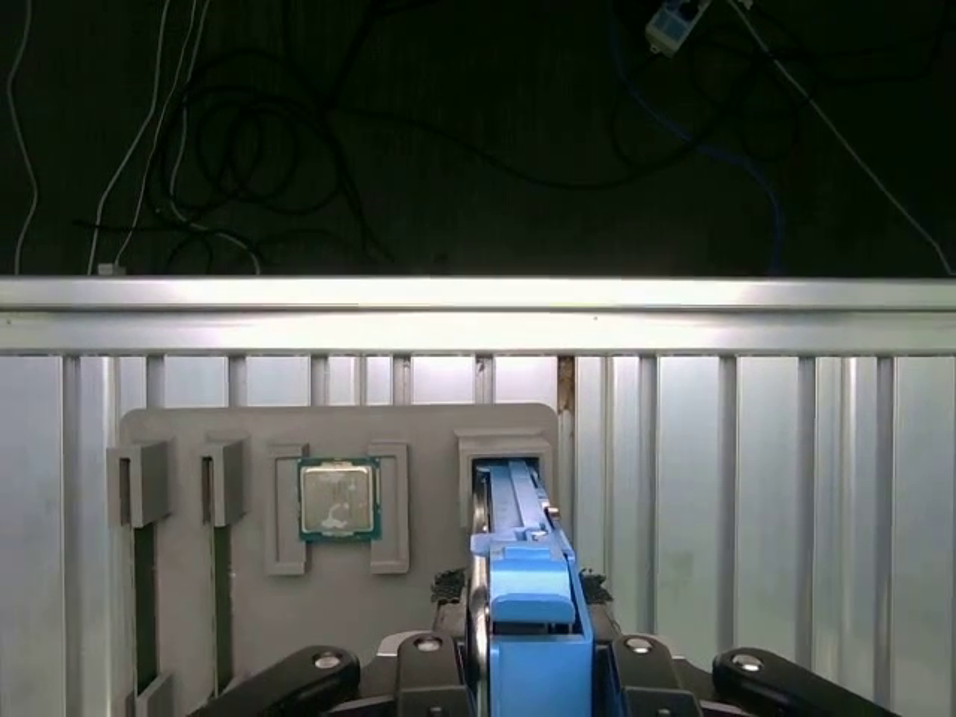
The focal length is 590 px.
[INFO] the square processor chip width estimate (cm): 4
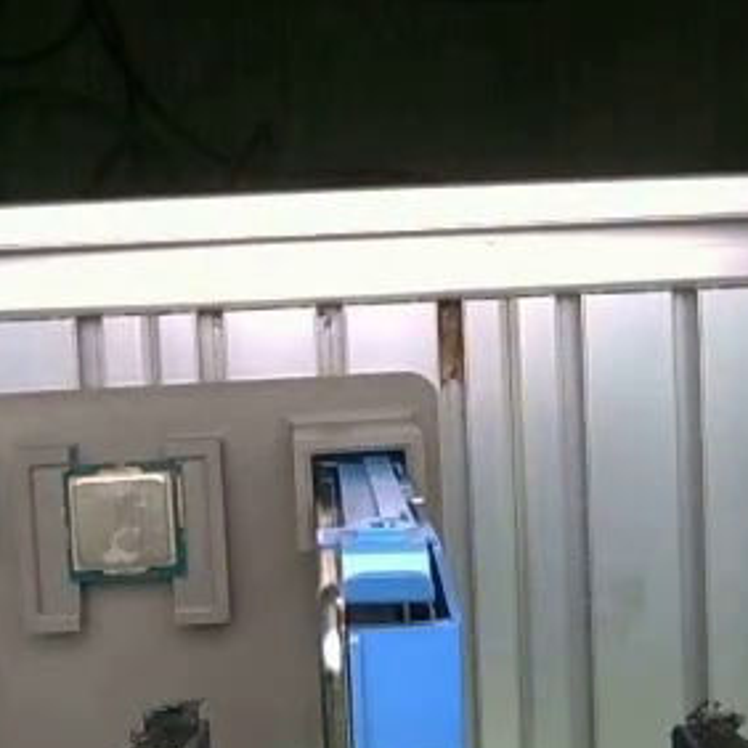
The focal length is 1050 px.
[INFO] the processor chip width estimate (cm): 3
